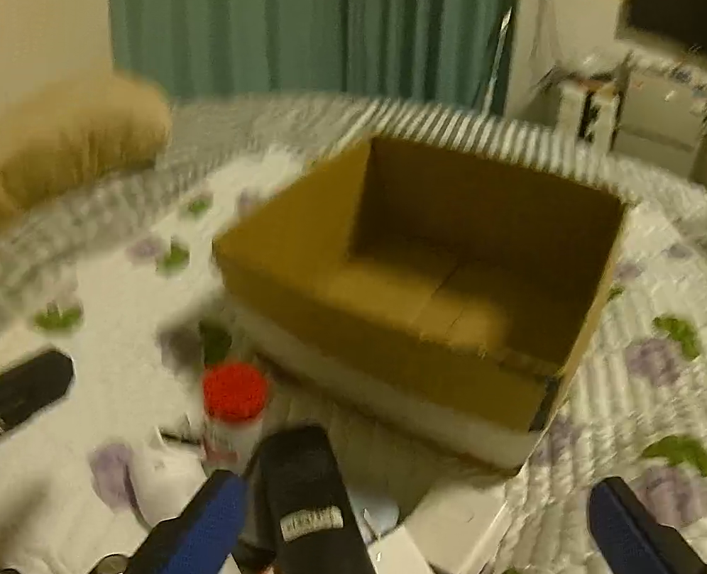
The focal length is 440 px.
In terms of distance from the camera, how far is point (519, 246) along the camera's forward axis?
34.5 centimetres

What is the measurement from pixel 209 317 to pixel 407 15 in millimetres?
2357

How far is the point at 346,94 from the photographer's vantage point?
7.938ft

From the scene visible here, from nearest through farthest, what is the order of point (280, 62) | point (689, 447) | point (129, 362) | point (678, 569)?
point (678, 569) → point (689, 447) → point (129, 362) → point (280, 62)

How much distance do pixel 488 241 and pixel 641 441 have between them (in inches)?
8.33

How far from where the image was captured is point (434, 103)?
2.301 meters

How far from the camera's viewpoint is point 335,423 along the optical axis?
0.286 meters

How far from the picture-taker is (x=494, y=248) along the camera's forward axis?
363 millimetres

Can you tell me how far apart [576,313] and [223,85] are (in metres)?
1.539

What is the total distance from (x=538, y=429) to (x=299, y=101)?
2.416ft

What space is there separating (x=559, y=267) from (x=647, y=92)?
5.947 ft

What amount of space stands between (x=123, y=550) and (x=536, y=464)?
25.1cm

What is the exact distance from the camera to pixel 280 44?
1.691 m

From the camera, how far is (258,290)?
10.09 inches

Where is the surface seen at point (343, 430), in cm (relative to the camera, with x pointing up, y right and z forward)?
(-9.5, -0.8, 28.3)

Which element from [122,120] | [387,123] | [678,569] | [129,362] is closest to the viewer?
[678,569]

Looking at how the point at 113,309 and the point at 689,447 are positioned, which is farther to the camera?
the point at 113,309

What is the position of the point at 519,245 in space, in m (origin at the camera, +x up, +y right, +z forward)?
(0.037, 0.136, 0.344)

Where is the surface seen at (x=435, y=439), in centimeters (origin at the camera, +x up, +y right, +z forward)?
(-8.9, 4.7, 24.3)

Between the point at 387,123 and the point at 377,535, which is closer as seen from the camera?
the point at 377,535

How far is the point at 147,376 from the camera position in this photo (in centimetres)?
27.9

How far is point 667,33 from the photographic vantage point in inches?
59.32

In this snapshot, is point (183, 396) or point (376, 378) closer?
point (376, 378)
